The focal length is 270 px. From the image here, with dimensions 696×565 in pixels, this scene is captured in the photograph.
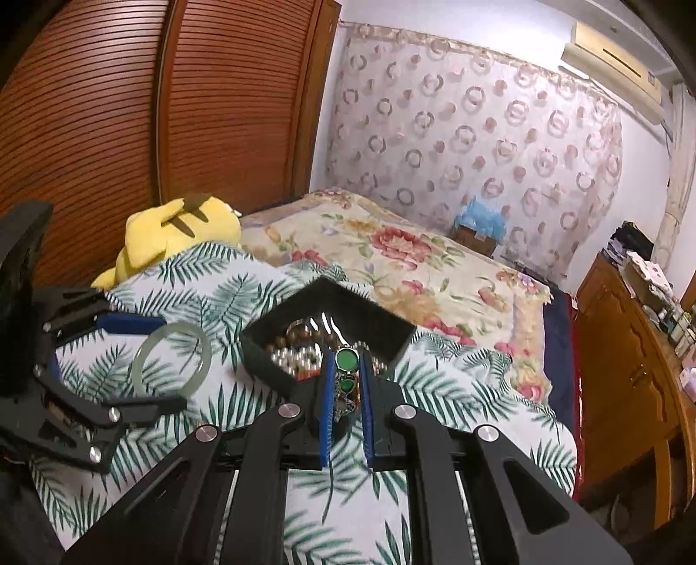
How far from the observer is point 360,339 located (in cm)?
31.0

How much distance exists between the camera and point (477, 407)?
26.0 centimetres

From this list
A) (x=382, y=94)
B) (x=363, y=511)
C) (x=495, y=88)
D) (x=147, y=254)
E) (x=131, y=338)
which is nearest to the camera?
(x=363, y=511)

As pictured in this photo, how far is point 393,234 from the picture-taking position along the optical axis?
121.8cm

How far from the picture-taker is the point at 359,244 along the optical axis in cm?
109.3

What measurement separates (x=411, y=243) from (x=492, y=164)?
107.2 centimetres

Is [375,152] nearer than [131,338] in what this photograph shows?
No

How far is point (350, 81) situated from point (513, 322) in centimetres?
206.6

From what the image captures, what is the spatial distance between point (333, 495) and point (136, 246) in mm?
633

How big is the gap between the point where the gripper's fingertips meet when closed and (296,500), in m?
0.146

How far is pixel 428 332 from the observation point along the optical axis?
0.727 meters

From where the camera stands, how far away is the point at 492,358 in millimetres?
575

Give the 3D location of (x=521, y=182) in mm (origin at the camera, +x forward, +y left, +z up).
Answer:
(1484, -1239, 787)

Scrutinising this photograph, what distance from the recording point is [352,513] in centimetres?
16.5

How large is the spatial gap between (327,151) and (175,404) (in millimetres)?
2362

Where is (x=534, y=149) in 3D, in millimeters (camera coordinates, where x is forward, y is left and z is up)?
(1311, -1298, 993)

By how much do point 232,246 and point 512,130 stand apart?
75.68 inches

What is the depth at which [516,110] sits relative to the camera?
4.041 ft

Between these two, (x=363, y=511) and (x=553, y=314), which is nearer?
(x=363, y=511)

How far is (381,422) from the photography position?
77 mm

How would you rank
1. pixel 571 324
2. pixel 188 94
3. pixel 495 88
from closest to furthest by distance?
pixel 188 94
pixel 571 324
pixel 495 88

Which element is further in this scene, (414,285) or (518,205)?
(518,205)

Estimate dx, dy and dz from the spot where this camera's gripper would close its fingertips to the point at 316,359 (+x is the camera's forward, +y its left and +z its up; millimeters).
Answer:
(137, 32, -31)

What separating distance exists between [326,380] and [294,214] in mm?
1100

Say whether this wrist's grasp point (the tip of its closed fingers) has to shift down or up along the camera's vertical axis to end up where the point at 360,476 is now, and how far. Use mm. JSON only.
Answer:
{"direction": "down", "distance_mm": 123}

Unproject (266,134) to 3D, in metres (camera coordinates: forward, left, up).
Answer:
(1.005, 0.360, 0.706)

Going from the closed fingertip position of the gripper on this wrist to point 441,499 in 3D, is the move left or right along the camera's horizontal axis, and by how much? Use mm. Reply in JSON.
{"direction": "right", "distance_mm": 21}
